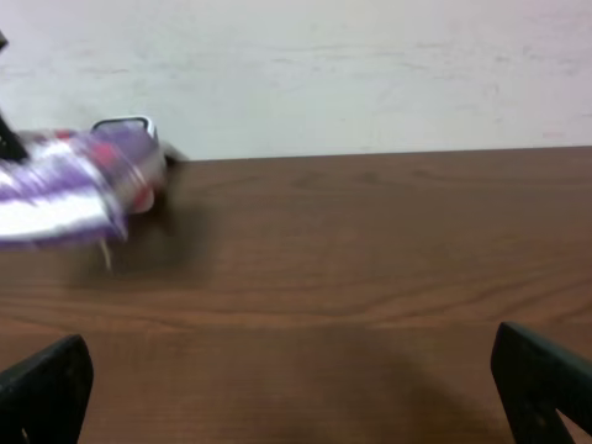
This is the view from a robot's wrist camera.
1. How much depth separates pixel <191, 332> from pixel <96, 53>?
0.215 m
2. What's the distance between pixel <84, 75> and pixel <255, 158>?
0.268 m
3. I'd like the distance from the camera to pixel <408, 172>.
0.551 m
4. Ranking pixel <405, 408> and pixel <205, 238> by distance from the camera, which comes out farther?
Pixel <205, 238>
